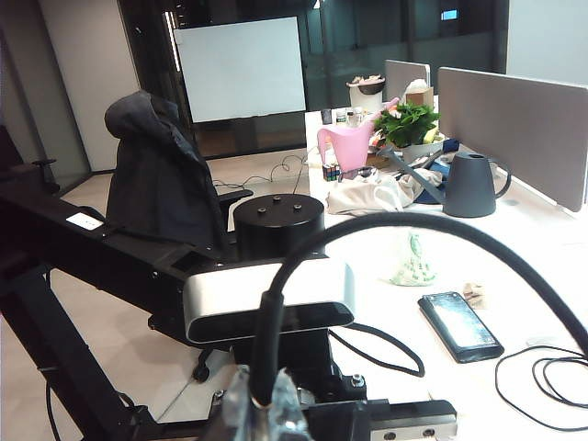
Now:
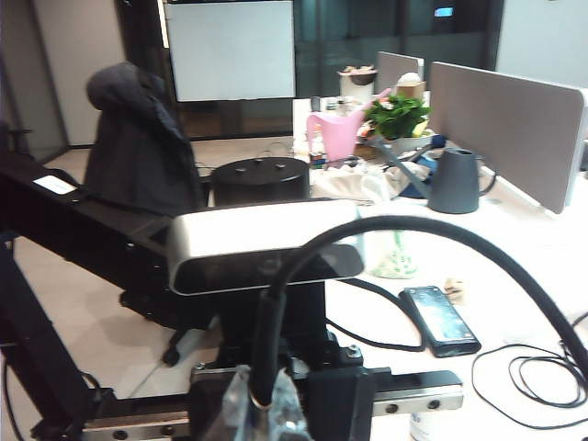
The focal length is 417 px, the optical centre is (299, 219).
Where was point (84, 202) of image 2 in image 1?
[112, 236]
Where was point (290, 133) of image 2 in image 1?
[304, 145]
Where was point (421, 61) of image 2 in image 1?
[427, 67]
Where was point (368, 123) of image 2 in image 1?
[379, 132]
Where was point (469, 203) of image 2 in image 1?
[484, 206]
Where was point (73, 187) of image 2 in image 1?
[100, 223]
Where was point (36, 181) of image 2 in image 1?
[68, 219]
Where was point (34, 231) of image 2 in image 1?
[67, 263]
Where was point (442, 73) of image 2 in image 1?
[449, 79]
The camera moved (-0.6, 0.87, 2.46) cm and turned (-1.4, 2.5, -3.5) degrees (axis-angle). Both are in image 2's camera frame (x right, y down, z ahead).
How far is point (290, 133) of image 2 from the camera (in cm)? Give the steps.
In image 1: (304, 145)
Lens distortion: small
With the camera's turn undone = (304, 145) rotated by (1.4, -2.5, 3.5) degrees = (291, 134)
Shift in x = 291 - 290 = 1 px, too small to triangulate
Depth by eye ≈ 446.8 cm
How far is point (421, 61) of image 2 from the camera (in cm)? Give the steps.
In image 1: (427, 67)
Lens distortion: small
With the camera's turn undone = (427, 67) rotated by (1.4, -2.5, 3.5) degrees = (418, 65)
Shift in y = 65 - 61 = 4 px, too small to triangulate
Depth by eye ≈ 231.7 cm
